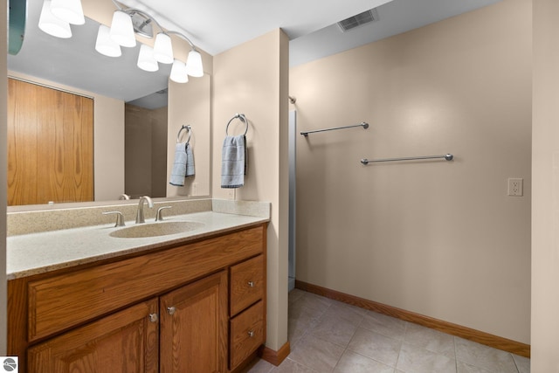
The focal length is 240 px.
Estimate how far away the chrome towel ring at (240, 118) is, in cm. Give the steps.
Endpoints: (225, 125), (248, 125)
Physical size ≈ 15.8 cm
Apparent size = 248 - 225 = 23 px
Depth = focal length * physical size / apparent size = 240 * 15.8 / 23 = 164.9 cm
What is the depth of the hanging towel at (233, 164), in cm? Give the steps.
Endpoints: (235, 135), (233, 188)
Physical size ≈ 35.4 cm
Apparent size = sqrt((235 - 233)^2 + (188 - 135)^2) = 53 px
Depth = focal length * physical size / apparent size = 240 * 35.4 / 53 = 160.3 cm
